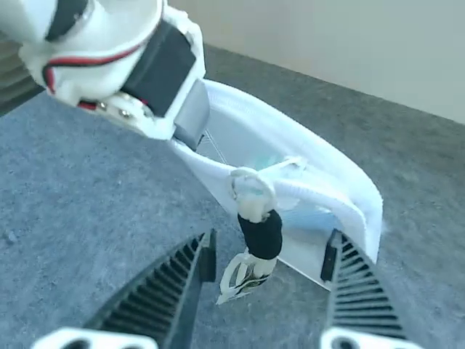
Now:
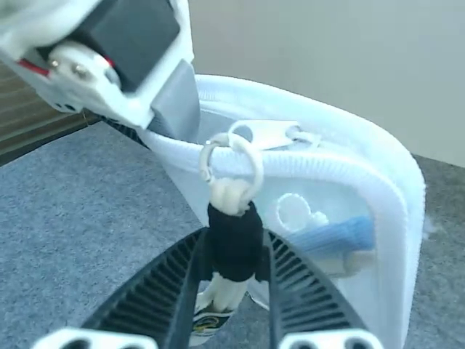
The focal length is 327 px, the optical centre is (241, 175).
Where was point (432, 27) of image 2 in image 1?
out of view
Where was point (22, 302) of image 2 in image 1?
[49, 248]
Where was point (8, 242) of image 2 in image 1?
[26, 193]
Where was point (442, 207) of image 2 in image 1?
[418, 157]
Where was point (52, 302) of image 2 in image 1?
[77, 246]
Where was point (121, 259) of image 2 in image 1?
[132, 208]
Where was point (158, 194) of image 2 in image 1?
[158, 146]
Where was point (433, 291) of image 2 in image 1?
[400, 233]
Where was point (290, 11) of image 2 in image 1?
out of view
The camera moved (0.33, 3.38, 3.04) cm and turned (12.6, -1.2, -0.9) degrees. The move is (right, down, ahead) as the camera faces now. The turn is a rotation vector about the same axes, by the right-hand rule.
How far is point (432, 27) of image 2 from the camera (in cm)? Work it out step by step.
In image 1: out of view, so can't triangulate
Estimated depth ≈ 37.5 cm
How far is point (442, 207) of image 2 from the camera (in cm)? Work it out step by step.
In image 1: (418, 157)
Lens distortion: small
Corrected for the turn = (418, 157) rotated by (-12.6, 1.2, 0.9) degrees = (429, 233)
Parallax in y = 233 - 207 = 26 px
Pixels from centre = 233 - 175 = 58 px
Depth = (focal length · move down - pixels from centre · move ahead) / parallax = (327 · 3.38 - 58 · 3.04) / 26 = (1105.26 - 176.32) / 26 = 928.94 / 26 = 35.7 cm
